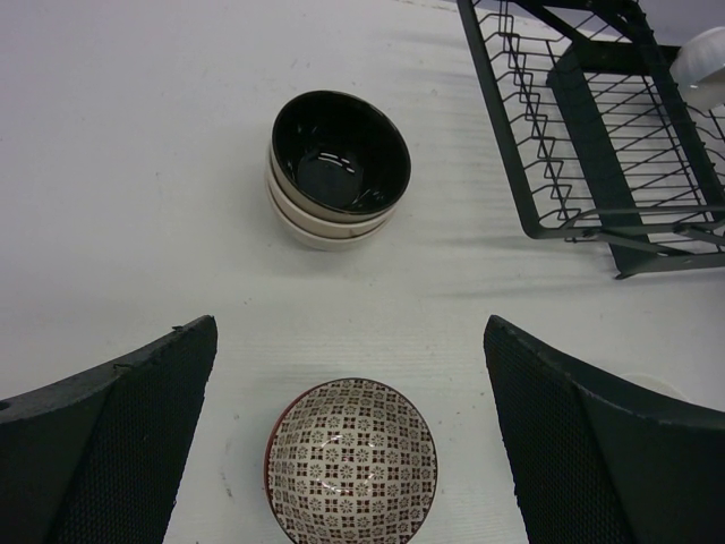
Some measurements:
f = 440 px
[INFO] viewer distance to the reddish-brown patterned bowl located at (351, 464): 13.4 in
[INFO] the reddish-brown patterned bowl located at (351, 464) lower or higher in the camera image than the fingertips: lower
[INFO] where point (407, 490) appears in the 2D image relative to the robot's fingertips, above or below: below
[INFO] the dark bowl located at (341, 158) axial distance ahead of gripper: 10.1 in
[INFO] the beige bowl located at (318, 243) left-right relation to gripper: left
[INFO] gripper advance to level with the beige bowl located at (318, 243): 7.4 in
